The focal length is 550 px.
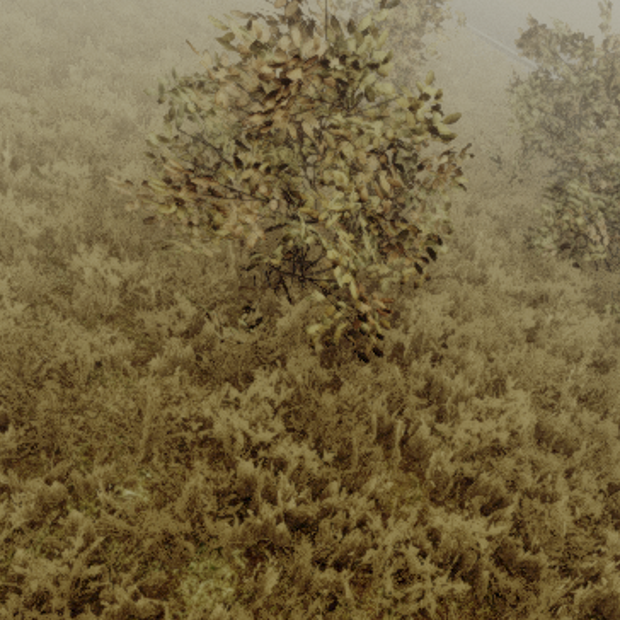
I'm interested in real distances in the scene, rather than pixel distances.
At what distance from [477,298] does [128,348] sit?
3426mm

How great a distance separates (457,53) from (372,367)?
1232 cm

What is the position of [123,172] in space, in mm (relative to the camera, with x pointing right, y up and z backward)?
(-1982, 1494, -6491)

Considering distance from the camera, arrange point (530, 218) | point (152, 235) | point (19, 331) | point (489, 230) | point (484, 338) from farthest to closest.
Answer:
point (530, 218), point (489, 230), point (152, 235), point (484, 338), point (19, 331)

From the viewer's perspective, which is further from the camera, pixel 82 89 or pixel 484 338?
pixel 82 89

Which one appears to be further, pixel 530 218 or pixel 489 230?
pixel 530 218

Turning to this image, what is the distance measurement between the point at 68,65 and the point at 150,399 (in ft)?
22.6

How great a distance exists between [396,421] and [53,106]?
18.9 feet

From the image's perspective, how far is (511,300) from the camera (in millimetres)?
6342

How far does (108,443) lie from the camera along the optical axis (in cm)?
434

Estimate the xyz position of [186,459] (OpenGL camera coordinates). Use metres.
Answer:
(-0.90, -1.15, -4.33)

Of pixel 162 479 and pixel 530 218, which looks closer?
pixel 162 479

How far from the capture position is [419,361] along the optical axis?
17.8ft

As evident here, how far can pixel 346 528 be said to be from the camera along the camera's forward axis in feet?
12.6

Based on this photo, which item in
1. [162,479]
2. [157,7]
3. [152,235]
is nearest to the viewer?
[162,479]

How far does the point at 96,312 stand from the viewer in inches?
211

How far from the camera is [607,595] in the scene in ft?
11.9

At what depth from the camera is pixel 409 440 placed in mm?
4609

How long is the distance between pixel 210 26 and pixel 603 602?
1173cm

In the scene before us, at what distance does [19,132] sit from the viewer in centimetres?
671

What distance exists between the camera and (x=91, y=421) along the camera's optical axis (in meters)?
3.95

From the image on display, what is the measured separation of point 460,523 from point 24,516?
9.20ft

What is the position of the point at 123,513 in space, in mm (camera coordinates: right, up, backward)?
(-1132, -1286, -3618)
